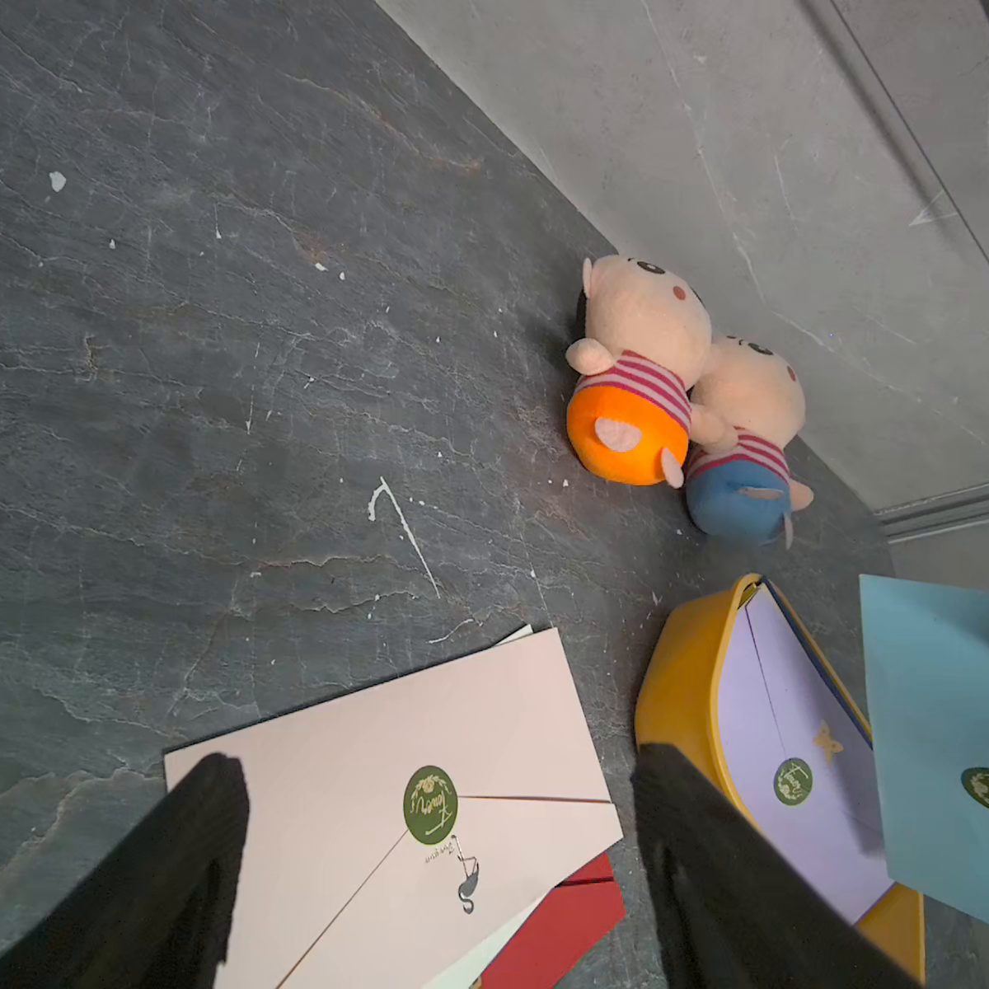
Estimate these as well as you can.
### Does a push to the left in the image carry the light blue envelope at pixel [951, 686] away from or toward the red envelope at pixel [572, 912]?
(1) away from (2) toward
(2)

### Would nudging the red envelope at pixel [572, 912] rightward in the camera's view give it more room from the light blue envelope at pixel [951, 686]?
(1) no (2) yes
(1)

